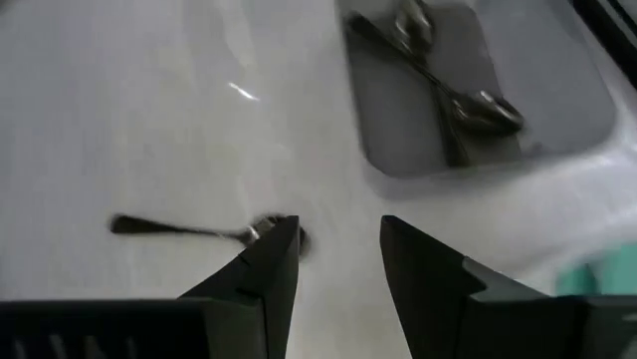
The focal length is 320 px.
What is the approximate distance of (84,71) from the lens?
0.33 meters

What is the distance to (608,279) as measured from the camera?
8.02 inches

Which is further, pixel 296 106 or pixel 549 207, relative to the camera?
pixel 296 106

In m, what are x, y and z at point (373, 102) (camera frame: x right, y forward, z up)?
(0.048, 0.278, 0.065)

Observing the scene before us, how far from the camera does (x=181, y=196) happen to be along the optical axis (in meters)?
0.27

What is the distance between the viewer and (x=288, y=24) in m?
0.32

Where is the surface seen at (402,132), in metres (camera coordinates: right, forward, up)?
(0.070, 0.266, 0.038)

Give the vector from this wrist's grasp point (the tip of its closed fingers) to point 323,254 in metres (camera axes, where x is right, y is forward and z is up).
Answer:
(-0.005, 0.137, -0.039)

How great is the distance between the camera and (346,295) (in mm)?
236

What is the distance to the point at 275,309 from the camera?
0.07 meters

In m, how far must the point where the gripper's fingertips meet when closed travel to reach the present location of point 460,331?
0.05

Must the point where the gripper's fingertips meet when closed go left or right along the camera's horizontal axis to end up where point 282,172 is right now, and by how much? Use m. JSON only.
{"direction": "left", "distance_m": 0.039}

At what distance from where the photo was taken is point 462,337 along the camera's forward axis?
0.201 ft

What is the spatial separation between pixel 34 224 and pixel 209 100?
0.19 metres

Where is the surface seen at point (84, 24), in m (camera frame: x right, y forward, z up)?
(-0.258, 0.357, 0.171)

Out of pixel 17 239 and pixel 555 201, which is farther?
pixel 17 239

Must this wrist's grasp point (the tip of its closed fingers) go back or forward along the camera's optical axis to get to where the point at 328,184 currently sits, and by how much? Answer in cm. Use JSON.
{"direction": "forward", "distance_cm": 15.3}

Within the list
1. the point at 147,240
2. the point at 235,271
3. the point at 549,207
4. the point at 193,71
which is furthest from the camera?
the point at 193,71

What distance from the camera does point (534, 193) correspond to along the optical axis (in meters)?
0.24

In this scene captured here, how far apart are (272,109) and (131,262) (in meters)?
0.17

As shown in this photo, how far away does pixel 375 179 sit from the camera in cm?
25.9

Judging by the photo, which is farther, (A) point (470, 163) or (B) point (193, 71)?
(B) point (193, 71)

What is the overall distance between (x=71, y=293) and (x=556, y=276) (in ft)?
1.20

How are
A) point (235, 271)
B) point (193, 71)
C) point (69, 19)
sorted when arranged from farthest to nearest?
point (69, 19)
point (193, 71)
point (235, 271)

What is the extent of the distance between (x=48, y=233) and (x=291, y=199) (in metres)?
0.21

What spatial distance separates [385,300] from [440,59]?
205mm

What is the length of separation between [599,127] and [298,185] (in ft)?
0.78
